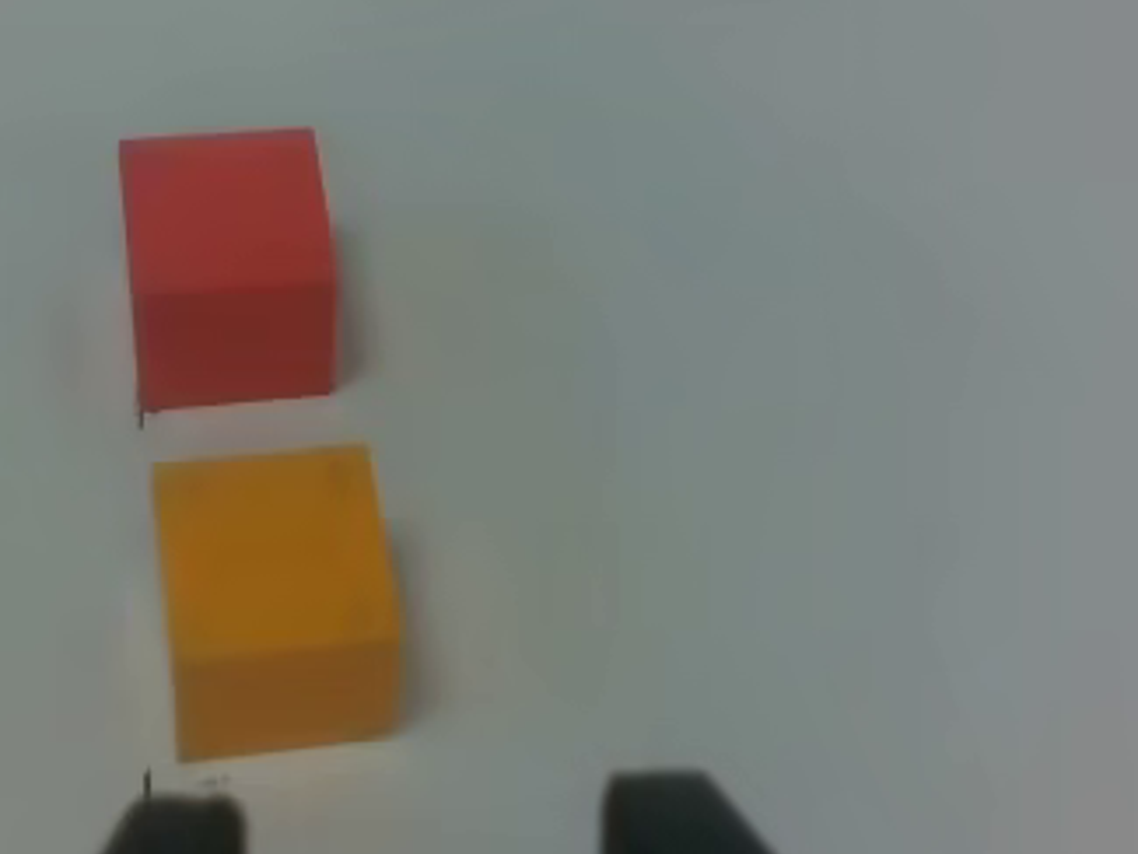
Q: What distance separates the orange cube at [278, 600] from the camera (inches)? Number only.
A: 14.2
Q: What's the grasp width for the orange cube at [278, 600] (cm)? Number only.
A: 4.0
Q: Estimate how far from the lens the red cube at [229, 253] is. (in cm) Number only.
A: 40.4
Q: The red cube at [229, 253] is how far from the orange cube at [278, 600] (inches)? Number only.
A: 3.0
